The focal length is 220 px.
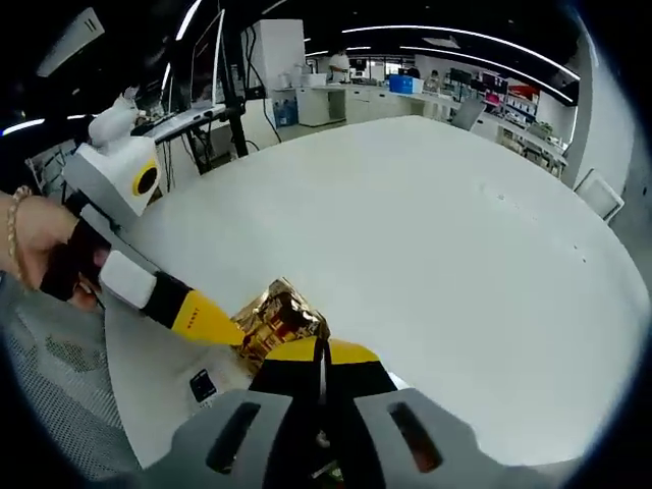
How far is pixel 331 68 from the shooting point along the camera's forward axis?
364.2 centimetres

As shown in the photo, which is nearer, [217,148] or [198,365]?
[198,365]

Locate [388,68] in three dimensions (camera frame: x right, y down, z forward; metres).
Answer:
(1.535, -4.171, 3.652)

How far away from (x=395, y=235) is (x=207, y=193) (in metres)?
0.31

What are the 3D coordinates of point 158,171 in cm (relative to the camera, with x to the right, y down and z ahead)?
(-12.9, -5.7, 12.3)

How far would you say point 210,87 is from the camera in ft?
1.04

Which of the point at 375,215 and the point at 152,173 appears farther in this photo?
the point at 375,215

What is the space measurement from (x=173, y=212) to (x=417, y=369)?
0.39 meters

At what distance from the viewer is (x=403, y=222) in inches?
9.54

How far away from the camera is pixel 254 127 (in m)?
1.71

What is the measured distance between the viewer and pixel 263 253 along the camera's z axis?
21.8 cm

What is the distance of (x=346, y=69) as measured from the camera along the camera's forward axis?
12.029 feet

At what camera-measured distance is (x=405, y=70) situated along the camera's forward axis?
3.55m

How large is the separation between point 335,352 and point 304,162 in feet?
1.18

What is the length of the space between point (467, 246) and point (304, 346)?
0.700 feet

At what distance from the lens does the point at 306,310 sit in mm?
137

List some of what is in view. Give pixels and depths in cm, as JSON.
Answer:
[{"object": "black label", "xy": [202, 386], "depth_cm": 11.7}, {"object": "table", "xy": [428, 255], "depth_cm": 20.3}]

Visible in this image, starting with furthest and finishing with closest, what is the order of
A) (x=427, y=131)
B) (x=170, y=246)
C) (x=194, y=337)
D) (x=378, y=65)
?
1. (x=378, y=65)
2. (x=427, y=131)
3. (x=170, y=246)
4. (x=194, y=337)
